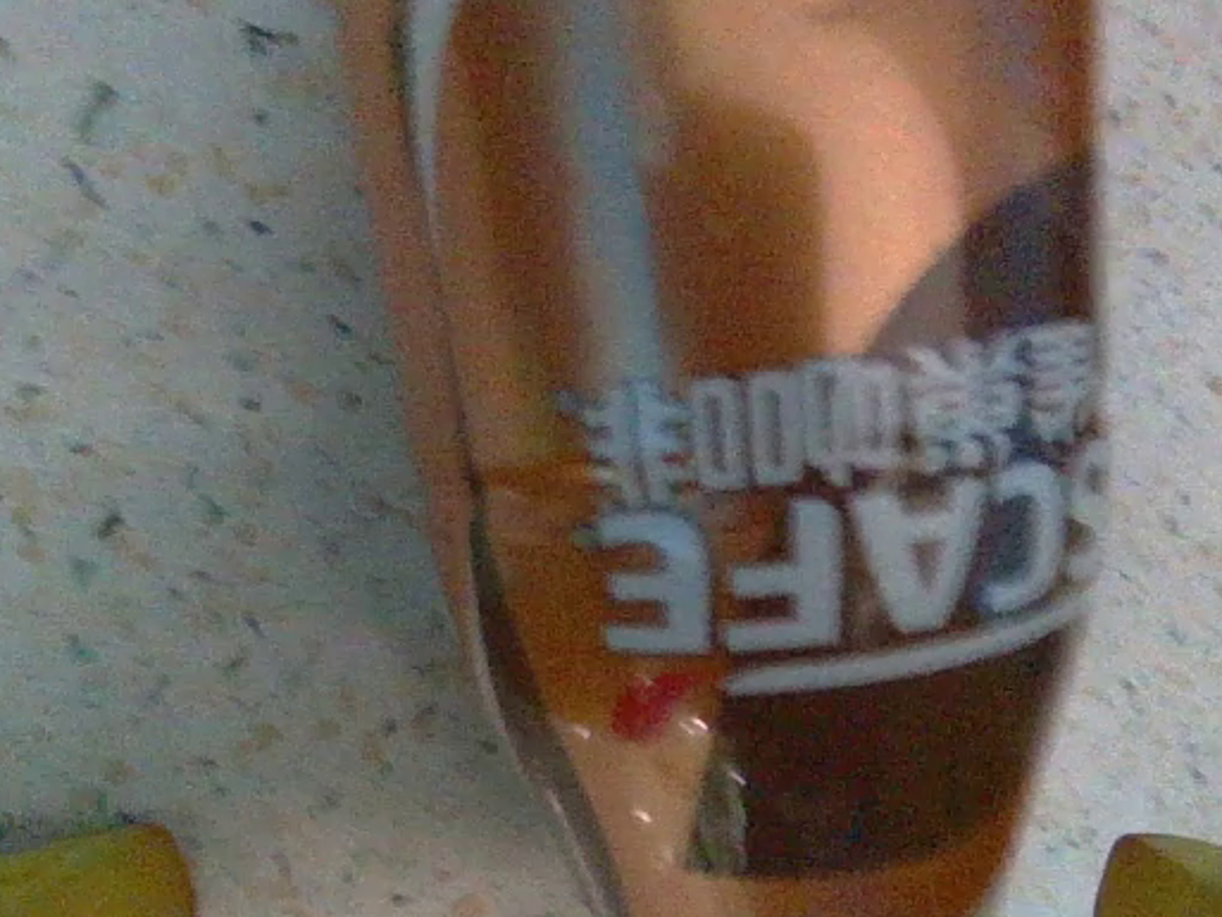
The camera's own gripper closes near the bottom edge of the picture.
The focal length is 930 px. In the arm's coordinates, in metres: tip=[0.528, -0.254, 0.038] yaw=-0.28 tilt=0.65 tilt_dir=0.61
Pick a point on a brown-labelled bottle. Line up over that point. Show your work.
Brown-labelled bottle: at (813, 448)
Going straight down, the gripper lands at: (634, 882)
Gap right in the image ≈ -0.006 m (measured parallel to the ground, though from here the point appears right of the landing spot)
Gap up in the image ≈ 0.039 m
Image right, in the arm's axes = (cos(yaw), sin(yaw)) = (cos(-0.28), sin(-0.28)) = (0.961, -0.276)
Image up, in the arm's axes = (-sin(yaw), cos(yaw)) = (0.276, 0.961)
Move = gap right · image right + gap up · image up = -0.006 · (0.961, -0.276) + 0.039 · (0.276, 0.961) = (0.005, 0.039) m
New position = tip + move = (0.528, -0.254) + (0.005, 0.039) = (0.533, -0.215) m
Distance to move = √(0.005² + 0.039²) = 0.039 m
Already lined up (within 0.02 m)? 0.039 ≥ 0.02, so no
